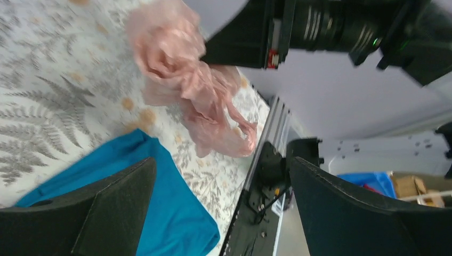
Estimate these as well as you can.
> Judging by the picture, is the gripper right of the pink trash bag at pixel column 193, row 85 or left of it?
right
> In this photo, which way must the teal cloth at pixel column 179, row 233 travel vertically to reach the pink trash bag at pixel column 193, row 85: up or down?
up
> Looking at this shot, are the fingertips on the left side of the teal cloth at pixel column 179, row 233?
nope
> Imagine the robot picked up the teal cloth at pixel column 179, row 233 and placed it at the pink trash bag at pixel column 193, row 85. Would it have moved the object closer to the camera or farther from the camera?
closer
